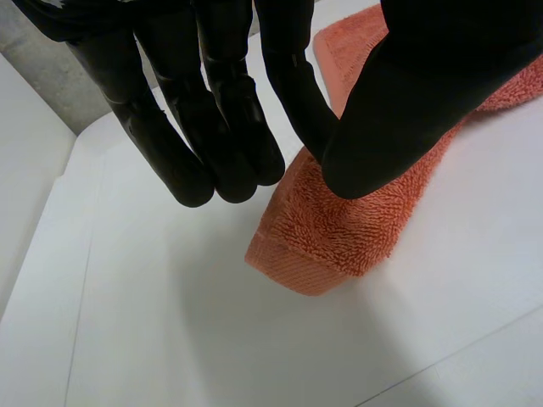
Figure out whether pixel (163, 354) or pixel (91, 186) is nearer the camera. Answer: pixel (163, 354)
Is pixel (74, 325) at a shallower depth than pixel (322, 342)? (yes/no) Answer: no
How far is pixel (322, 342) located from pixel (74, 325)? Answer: ~16.2 centimeters
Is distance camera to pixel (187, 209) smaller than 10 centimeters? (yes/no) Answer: no
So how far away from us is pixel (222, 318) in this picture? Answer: ~17.1 centimeters
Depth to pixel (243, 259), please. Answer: ~19.4 centimeters
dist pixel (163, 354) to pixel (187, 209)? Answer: ~11.1 centimeters
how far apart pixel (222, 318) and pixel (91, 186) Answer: ~25.7 centimeters
